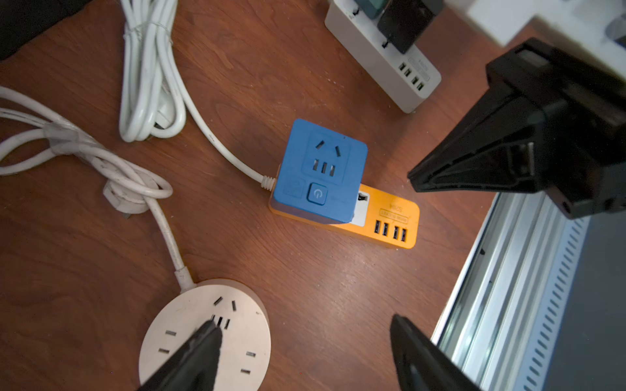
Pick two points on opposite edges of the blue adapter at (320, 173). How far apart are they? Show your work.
Physical span ≈ 5.8 cm
Endpoints: (282, 162), (359, 186)
Apparent span = √((359 - 282)² + (186 - 162)²) = 81 px
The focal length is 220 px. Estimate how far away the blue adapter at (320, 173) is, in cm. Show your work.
Distance from the camera = focal length · physical span / apparent span = 220 · 5.8 / 81 = 15.8 cm
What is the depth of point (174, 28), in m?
0.24
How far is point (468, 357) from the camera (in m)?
0.26
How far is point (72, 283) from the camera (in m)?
0.19
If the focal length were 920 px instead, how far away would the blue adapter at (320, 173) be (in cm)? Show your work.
Distance from the camera = focal length · physical span / apparent span = 920 · 5.8 / 81 = 65.9 cm
